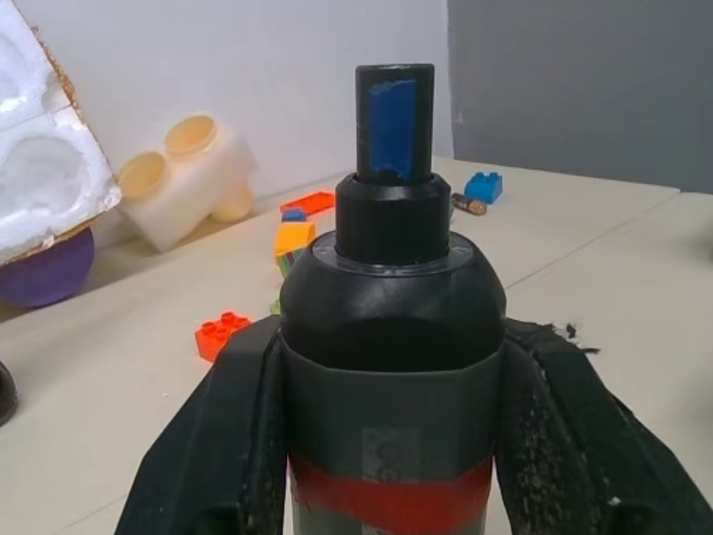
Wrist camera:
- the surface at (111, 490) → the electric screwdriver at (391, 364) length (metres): 0.232
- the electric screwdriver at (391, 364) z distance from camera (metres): 0.074
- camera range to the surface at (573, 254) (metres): 0.450
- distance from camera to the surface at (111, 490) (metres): 0.251
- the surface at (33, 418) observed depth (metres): 0.313
